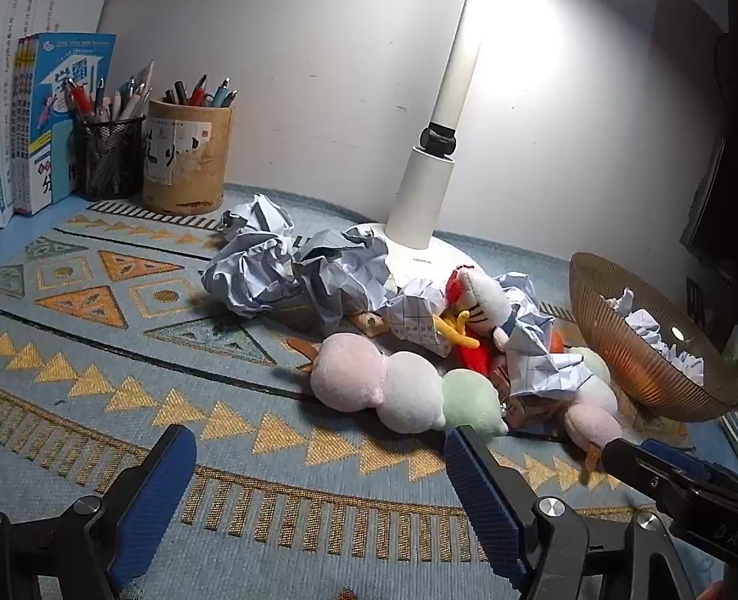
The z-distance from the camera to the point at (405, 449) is 8 inches.
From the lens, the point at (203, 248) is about 12 inches away.
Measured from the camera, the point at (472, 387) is 8 inches away.
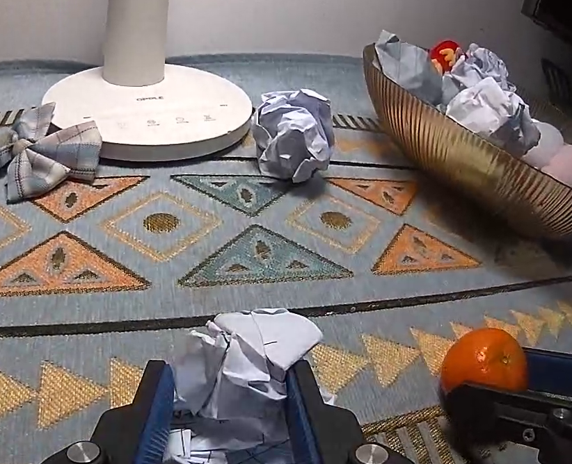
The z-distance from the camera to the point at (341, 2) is 15 inches.
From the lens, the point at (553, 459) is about 4 inches away.
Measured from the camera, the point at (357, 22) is 16 inches away.
